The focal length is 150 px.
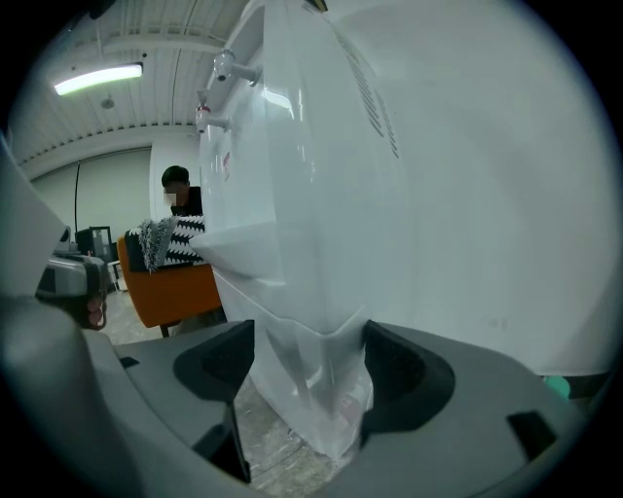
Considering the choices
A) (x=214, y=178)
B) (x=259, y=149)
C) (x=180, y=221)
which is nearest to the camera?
(x=259, y=149)

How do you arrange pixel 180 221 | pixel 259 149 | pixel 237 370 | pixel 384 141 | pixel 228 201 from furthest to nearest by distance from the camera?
pixel 180 221, pixel 228 201, pixel 384 141, pixel 259 149, pixel 237 370

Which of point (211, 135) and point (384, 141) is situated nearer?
point (384, 141)

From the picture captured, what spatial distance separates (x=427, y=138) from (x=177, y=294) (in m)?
0.886

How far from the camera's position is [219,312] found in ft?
2.469

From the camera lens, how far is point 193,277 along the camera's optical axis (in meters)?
0.503

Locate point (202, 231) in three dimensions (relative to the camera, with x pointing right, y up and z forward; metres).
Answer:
(-0.418, 0.083, 0.506)

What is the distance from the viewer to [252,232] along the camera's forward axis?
85 mm

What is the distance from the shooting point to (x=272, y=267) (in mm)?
87

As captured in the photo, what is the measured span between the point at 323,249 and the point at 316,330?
40 mm

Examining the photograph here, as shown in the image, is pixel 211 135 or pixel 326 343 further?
pixel 211 135

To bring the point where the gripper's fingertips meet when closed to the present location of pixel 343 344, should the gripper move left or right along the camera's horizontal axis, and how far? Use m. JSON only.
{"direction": "right", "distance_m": 0.025}

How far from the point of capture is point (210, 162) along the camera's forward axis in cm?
23.1

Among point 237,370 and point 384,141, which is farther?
point 384,141

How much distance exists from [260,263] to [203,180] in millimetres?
281

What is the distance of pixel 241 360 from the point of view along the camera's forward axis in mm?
67

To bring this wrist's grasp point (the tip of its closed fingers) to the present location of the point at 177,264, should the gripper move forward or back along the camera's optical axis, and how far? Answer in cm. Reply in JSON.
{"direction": "forward", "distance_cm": 32.9}

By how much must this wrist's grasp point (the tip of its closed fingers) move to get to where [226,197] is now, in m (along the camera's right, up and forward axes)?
(-0.127, 0.141, 0.106)

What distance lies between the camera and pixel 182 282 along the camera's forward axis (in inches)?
18.72

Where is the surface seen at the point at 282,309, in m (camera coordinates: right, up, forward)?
(-0.015, -0.034, 0.081)

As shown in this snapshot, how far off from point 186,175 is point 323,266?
1181 mm

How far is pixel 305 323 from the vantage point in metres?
0.071

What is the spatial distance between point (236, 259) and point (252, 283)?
0.069 ft

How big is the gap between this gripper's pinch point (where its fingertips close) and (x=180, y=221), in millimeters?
631

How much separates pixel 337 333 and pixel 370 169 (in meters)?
0.117

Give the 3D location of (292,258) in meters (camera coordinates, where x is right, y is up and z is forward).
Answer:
(-0.008, -0.003, 0.073)

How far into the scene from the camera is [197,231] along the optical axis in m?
0.491
